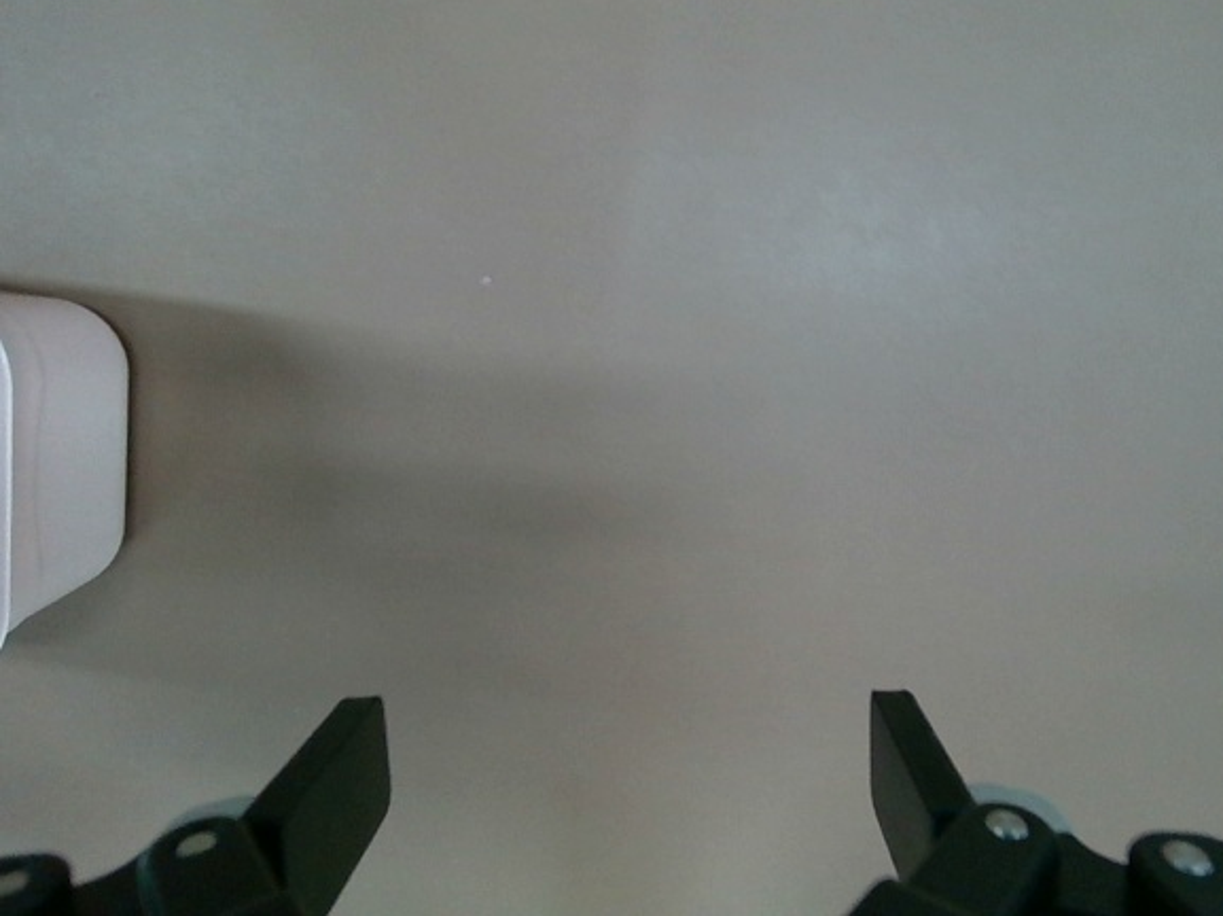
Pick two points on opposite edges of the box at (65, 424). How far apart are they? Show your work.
True size ≈ 18.3 cm
Edge pixels: (65, 302), (65, 594)
Size in pixels = 594 - 302 = 292 px
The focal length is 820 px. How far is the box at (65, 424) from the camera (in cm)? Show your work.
Distance = focal length * true size / size in pixels = 820 * 18.3 / 292 = 51.4 cm
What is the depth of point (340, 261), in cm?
54.4
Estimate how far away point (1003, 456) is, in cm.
55.2
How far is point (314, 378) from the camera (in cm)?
55.6
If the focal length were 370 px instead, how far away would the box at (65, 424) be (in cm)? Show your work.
Distance = focal length * true size / size in pixels = 370 * 18.3 / 292 = 23.2 cm
